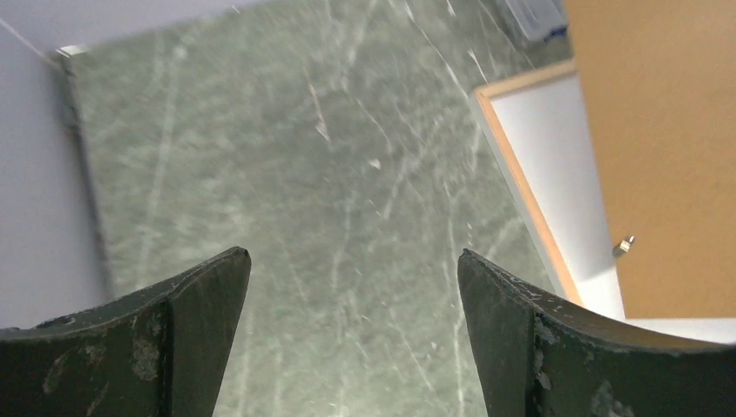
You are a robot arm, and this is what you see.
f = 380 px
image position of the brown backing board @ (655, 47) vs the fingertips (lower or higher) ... higher
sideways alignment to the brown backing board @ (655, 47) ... right: 21.5 cm
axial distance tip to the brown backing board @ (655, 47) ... 18.5 cm
